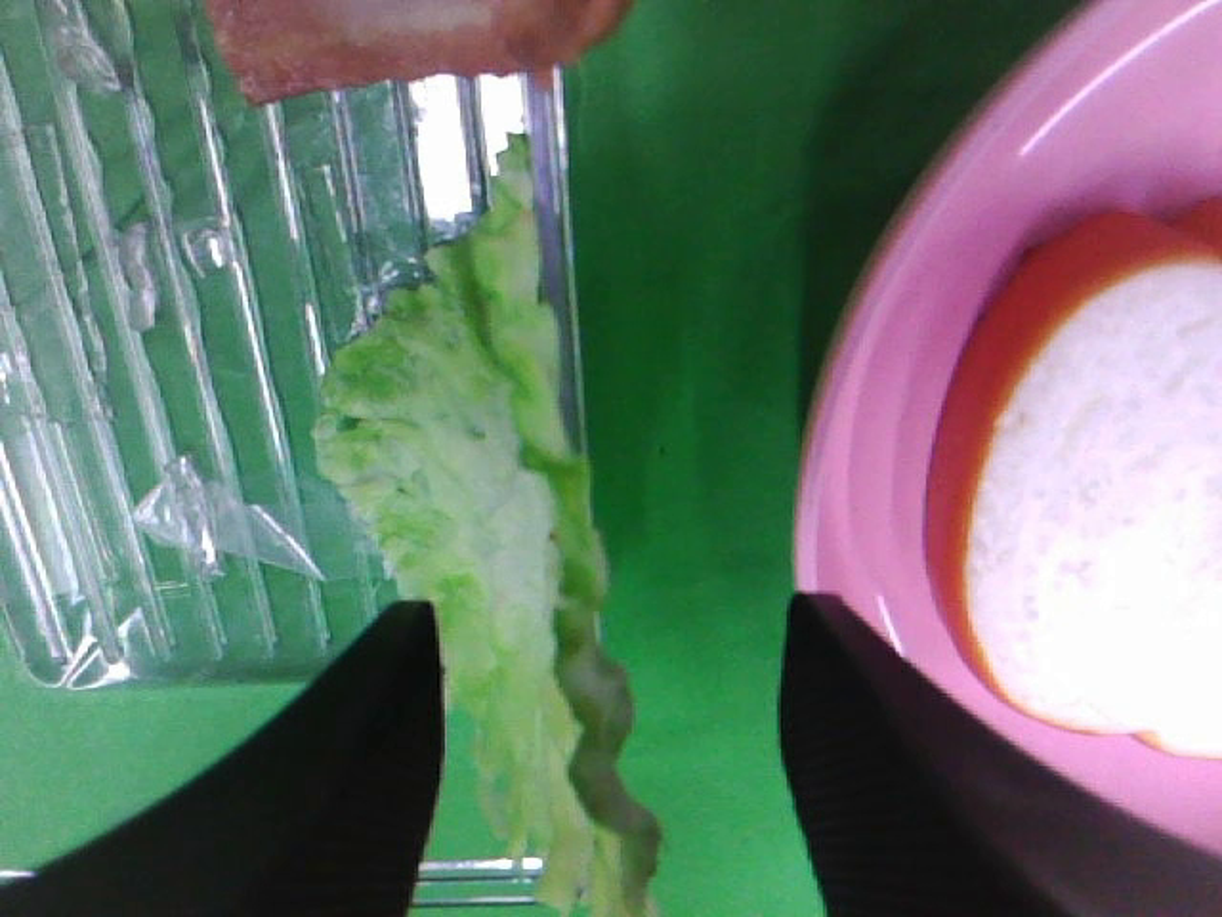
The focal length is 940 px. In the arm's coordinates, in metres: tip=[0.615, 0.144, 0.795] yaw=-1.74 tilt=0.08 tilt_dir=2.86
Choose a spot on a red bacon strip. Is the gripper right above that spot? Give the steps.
Red bacon strip: pixel (384, 39)
Spot straight below the gripper: (606, 664)
Offset right in the picture ≈ -0.037 m
Offset up in the picture ≈ 0.069 m
Picture right, in the arm's axes = (cos(yaw), sin(yaw)) = (cos(-1.74), sin(-1.74)) = (-0.168, -0.986)
Picture up, in the arm's axes = (-sin(yaw), cos(yaw)) = (0.986, -0.168)
Move = offset right * picture right + offset up * picture up = -0.037 * (-0.168, -0.986) + 0.069 * (0.986, -0.168) = (0.074, 0.025) m
Goal = tip + move = (0.615, 0.144) + (0.074, 0.025) = (0.689, 0.169) m
Length of the move = sqrt(0.074^2 + 0.025^2) = 0.078 m
Lined up (within 0.02 m)? 0.078 >= 0.02, so no
